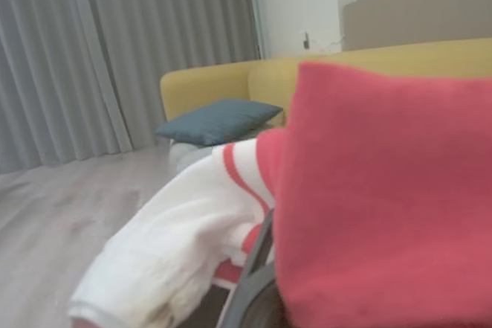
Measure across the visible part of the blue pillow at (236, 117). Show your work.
Physical size: about 51.2 cm
Edges: (172, 139), (272, 105)
Apparent size = sqrt((272 - 172)^2 + (139 - 105)^2) = 106 px
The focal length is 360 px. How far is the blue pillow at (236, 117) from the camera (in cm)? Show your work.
Distance = focal length * physical size / apparent size = 360 * 51.2 / 106 = 173.9 cm
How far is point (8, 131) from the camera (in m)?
3.146
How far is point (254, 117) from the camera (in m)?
1.745
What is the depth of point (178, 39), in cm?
339.3
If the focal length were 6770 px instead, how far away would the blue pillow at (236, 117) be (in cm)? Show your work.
Distance = focal length * physical size / apparent size = 6770 * 51.2 / 106 = 3270.0 cm
